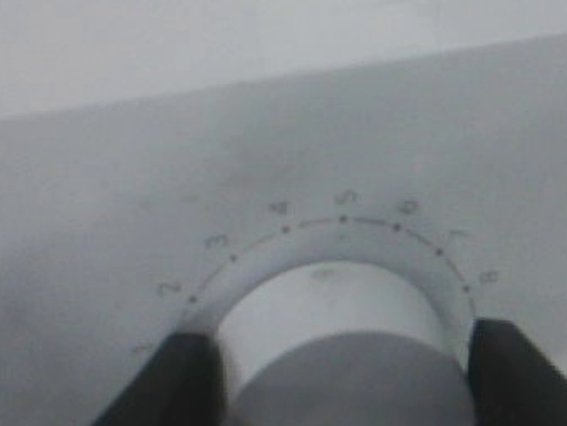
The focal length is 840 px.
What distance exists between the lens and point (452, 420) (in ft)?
0.376

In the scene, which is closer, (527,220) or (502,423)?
(502,423)

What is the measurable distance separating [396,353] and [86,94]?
0.053m

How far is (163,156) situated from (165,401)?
0.106ft

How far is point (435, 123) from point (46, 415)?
70 mm

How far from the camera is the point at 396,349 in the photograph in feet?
0.360

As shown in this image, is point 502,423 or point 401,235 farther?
point 401,235

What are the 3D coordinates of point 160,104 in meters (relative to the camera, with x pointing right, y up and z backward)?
(-0.016, 0.014, -0.109)

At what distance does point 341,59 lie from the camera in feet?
0.376

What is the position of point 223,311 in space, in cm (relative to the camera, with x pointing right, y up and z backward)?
(-0.9, -1.4, -12.2)

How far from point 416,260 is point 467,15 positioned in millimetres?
39

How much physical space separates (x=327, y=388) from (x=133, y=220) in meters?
0.034

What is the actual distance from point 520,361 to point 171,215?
0.049 metres

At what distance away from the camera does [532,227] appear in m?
0.125

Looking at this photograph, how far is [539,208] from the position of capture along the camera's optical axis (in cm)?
12.4

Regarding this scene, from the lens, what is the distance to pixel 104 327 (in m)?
0.120

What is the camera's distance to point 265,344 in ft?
0.364

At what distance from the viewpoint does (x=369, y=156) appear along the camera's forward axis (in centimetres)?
11.7

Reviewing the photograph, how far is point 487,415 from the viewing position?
0.108 meters

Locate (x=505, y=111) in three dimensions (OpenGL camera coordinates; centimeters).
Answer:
(3.2, 1.4, -11.8)
